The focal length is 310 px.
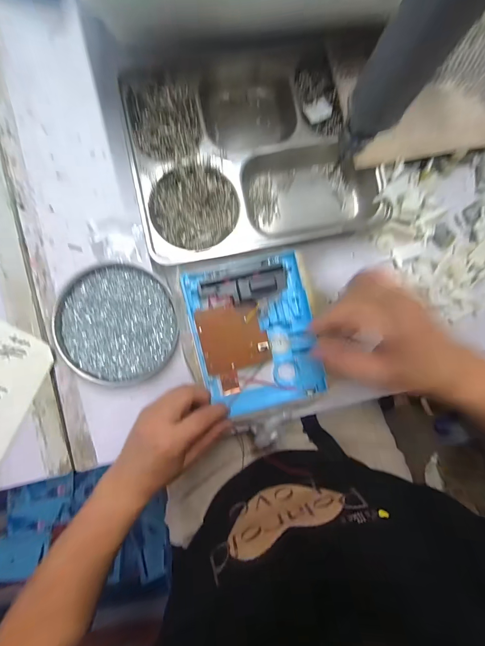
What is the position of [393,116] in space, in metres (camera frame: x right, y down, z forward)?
(0.090, -0.124, 0.186)

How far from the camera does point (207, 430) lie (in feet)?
1.03

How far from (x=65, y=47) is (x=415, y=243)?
0.49 metres

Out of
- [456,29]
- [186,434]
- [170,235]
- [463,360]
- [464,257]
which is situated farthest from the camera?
[464,257]

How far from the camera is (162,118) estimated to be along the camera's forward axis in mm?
337

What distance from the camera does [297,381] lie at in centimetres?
35.6

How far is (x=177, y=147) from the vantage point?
33.7 centimetres

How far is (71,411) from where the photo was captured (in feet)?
1.21

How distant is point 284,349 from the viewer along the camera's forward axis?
0.36 m

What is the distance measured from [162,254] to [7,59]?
0.30 meters

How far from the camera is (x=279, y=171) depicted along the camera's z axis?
380mm

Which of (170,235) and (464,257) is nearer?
(170,235)

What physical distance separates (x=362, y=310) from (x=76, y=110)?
0.40m

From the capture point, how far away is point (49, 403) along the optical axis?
14.24 inches

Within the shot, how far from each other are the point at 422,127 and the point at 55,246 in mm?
456

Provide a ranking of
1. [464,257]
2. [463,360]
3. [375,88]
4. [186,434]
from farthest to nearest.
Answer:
[464,257] > [186,434] > [463,360] > [375,88]

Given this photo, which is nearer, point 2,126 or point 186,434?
point 186,434

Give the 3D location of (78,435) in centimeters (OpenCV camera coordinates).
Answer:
(-19.5, 13.4, 36.9)

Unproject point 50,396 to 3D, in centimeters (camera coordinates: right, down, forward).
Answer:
(-22.4, 8.5, 36.2)

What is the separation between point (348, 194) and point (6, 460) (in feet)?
1.69

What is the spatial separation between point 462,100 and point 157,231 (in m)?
0.40

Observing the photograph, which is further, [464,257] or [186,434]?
[464,257]

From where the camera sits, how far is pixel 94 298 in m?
0.36
